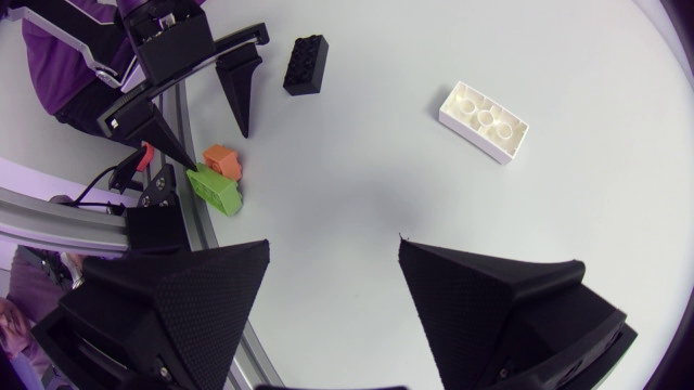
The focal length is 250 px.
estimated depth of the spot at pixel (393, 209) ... 17.9 cm.
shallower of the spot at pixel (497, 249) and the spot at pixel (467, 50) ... The spot at pixel (497, 249).
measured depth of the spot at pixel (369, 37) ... 22.0 cm.
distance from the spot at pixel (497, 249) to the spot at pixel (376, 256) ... 9.0 cm.
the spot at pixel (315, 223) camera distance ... 19.8 cm.
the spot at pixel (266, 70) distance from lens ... 25.9 cm.
